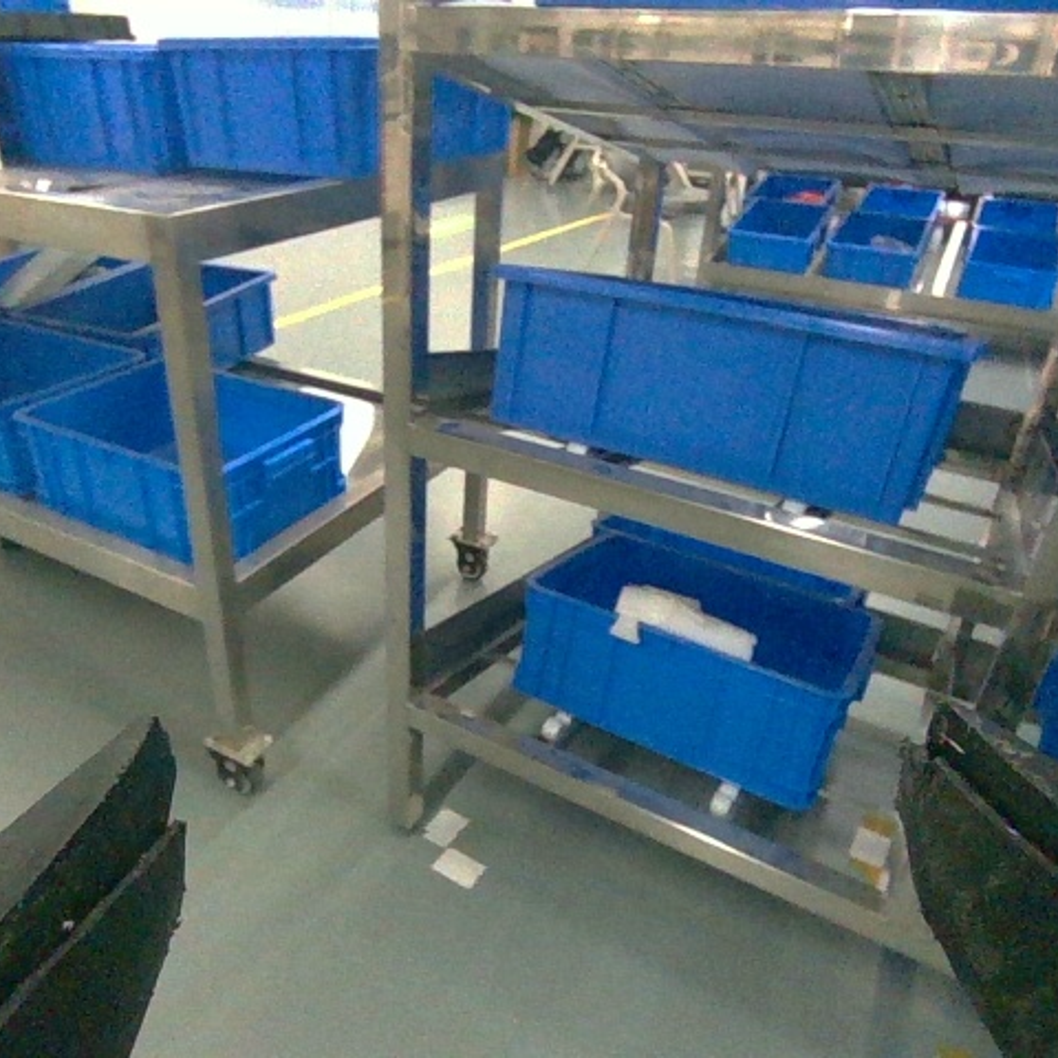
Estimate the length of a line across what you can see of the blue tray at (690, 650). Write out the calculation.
Actual span: about 42.2 cm
Edge pixels: (529, 582), (845, 717)
Span in the image = sqrt((845 - 529)^2 + (717 - 582)^2) = 344 px
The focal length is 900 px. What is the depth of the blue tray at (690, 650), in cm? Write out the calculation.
Distance from the camera = focal length * actual span / span in the image = 900 * 42.2 / 344 = 110.4 cm
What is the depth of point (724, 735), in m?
1.109
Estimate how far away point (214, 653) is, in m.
1.294
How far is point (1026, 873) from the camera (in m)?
0.084
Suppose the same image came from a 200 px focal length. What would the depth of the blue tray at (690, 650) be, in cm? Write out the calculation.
Distance from the camera = focal length * actual span / span in the image = 200 * 42.2 / 344 = 24.5 cm
